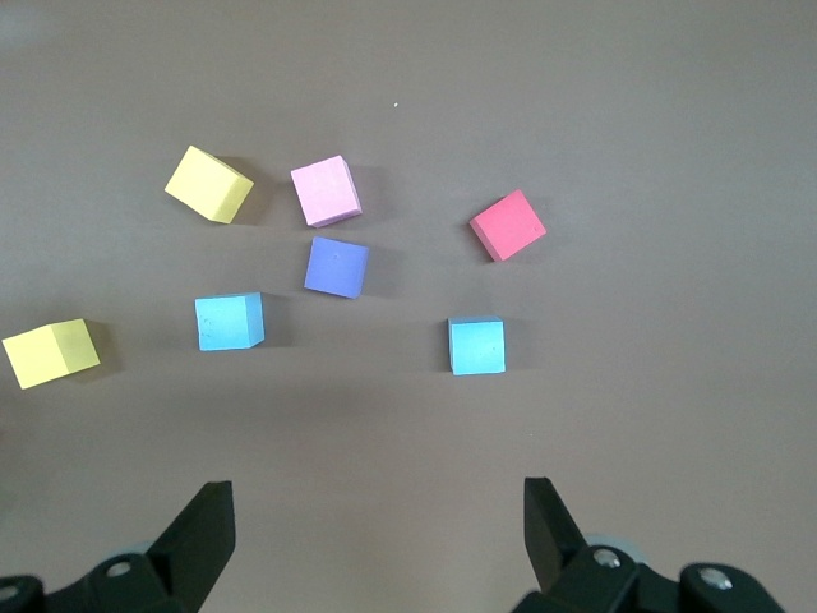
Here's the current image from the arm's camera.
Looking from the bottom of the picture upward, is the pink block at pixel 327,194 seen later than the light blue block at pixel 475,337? Yes
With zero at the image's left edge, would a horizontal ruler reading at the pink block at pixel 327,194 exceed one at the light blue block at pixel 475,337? No
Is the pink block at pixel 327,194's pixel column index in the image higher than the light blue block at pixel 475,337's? No
